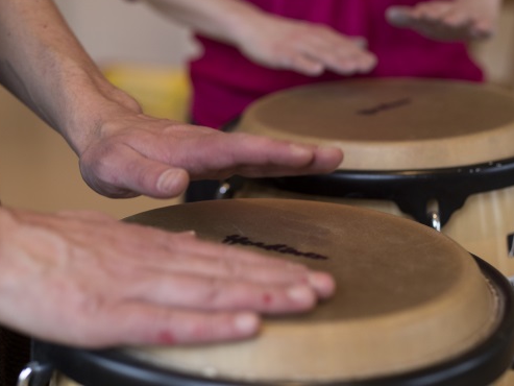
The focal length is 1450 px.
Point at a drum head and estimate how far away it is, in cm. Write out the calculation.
Pixel: (367, 306)
Edge pixels: (129, 218), (502, 306)
Apparent size = √((502 - 129)² + (306 - 218)²) = 383 px
Real size ≈ 25.0 cm
Depth = focal length · real size / apparent size = 1450 · 25.0 / 383 = 94.6 cm
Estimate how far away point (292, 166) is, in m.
1.066
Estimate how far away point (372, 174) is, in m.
1.161
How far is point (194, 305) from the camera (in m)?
0.905
